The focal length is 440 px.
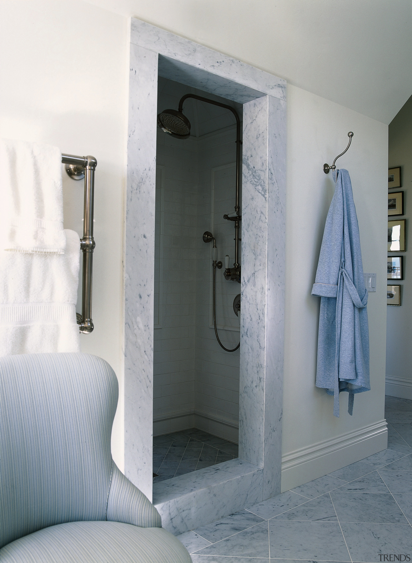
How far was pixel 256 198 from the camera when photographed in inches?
92.1

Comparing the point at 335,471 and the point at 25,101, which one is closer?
the point at 25,101

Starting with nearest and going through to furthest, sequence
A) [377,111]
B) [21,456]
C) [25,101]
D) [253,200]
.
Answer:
[21,456] < [25,101] < [253,200] < [377,111]

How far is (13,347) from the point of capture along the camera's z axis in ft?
4.47

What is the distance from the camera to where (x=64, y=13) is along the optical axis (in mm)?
1586

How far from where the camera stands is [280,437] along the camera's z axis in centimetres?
235

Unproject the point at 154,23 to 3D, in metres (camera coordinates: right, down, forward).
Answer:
(-0.21, -1.05, 1.81)

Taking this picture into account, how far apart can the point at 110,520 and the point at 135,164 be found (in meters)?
1.25

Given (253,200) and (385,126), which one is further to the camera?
(385,126)

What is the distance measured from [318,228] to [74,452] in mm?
1909

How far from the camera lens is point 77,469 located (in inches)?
44.6

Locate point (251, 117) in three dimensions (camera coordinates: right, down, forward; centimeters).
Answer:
(24, -87, 237)

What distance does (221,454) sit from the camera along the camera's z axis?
289 centimetres

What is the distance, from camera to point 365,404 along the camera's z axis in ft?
9.58

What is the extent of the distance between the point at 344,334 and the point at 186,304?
4.41 feet

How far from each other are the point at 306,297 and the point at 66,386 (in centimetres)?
167

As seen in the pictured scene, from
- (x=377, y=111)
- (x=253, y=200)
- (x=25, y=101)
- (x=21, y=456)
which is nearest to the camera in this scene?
(x=21, y=456)

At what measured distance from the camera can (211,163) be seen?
3.38m

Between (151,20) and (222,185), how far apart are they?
1573mm

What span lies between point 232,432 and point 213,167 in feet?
6.40

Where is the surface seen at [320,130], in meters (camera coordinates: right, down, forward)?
(0.66, -0.88, 2.58)

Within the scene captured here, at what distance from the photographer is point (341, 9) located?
217 cm

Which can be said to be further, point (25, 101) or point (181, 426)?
point (181, 426)
